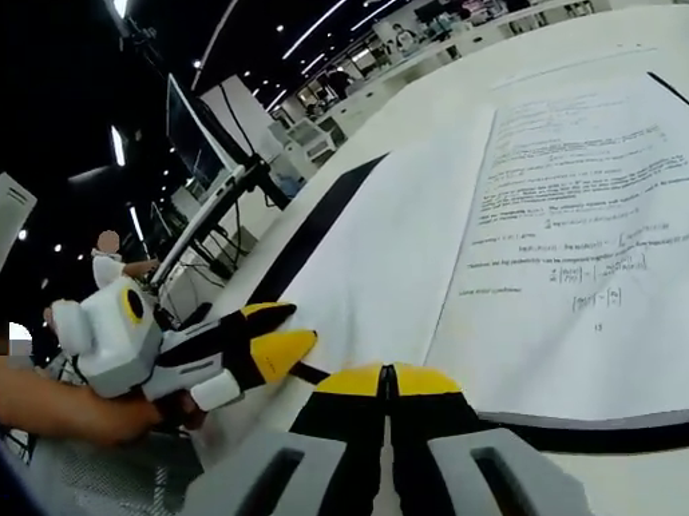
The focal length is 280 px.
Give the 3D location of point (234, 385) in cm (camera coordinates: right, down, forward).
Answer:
(-7.1, 8.0, 15.7)

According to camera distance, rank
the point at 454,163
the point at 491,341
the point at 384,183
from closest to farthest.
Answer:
1. the point at 491,341
2. the point at 454,163
3. the point at 384,183

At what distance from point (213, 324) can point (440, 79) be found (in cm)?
77.5

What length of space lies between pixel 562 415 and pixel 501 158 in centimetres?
17.9

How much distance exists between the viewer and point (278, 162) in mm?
4040

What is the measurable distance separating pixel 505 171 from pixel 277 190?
599mm

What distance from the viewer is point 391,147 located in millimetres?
407

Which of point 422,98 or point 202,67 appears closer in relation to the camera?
point 422,98

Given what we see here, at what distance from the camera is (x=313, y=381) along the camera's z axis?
169 millimetres

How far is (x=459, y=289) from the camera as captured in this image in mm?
128

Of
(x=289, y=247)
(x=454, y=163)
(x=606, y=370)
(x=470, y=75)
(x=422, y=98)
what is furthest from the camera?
(x=422, y=98)

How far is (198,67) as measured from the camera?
295.1 cm

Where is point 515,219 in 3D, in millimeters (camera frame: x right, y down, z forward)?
(90, -20, 129)

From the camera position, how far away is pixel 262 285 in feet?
1.177

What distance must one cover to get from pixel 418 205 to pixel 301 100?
5.884m

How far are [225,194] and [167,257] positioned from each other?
153mm

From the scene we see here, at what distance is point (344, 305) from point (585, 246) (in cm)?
15.1

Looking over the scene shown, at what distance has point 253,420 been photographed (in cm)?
18.1

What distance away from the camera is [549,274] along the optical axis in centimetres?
9.5

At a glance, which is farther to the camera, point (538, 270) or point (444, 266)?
point (444, 266)

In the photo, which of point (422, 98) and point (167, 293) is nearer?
point (422, 98)

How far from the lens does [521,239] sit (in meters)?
0.118

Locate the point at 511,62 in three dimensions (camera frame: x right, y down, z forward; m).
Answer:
(0.308, -0.379, 0.374)
